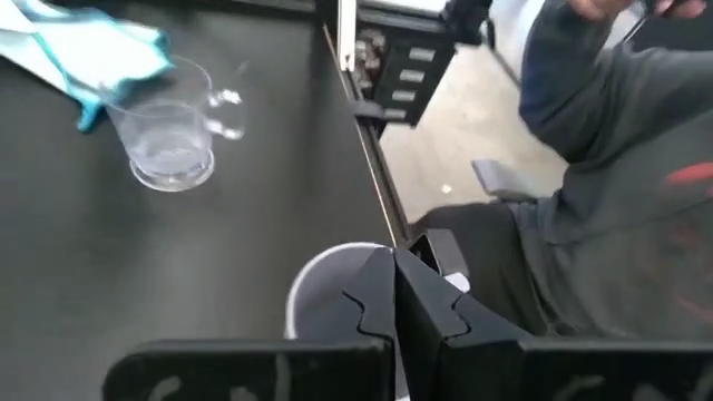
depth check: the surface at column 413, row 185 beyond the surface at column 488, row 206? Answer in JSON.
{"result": true}
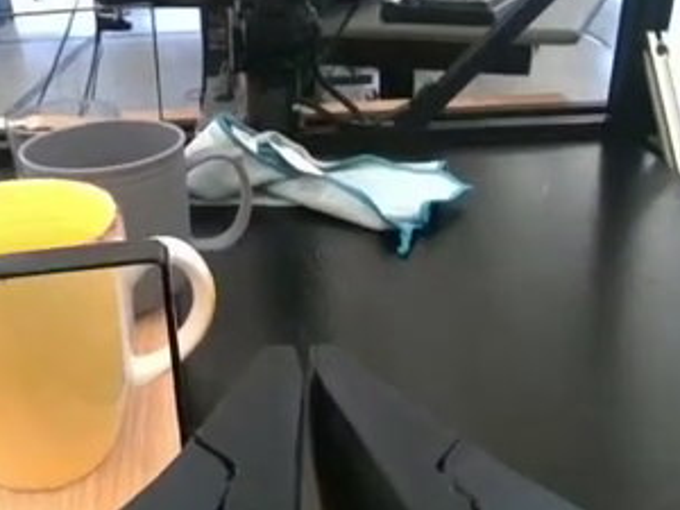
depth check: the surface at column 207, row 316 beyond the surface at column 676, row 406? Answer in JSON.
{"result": false}
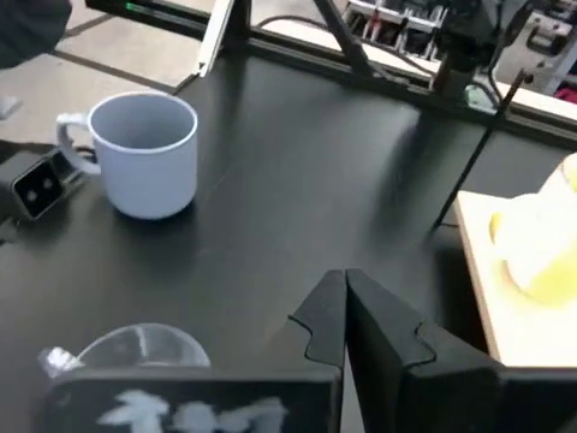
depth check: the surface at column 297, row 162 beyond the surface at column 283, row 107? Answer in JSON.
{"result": false}
